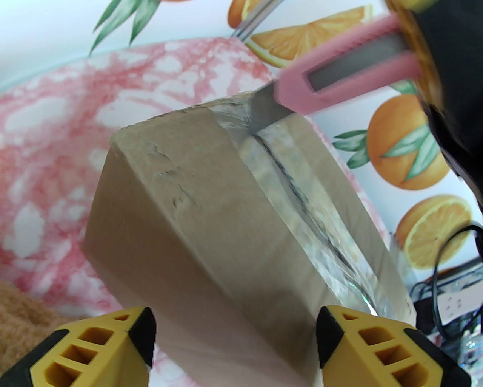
For the pink utility knife at (339, 64) to get to the box at (196, 212), it must be dragged across the image to the left.
In image terms, the vertical direction the box at (196, 212) must move to reach the pink utility knife at (339, 64) is up.
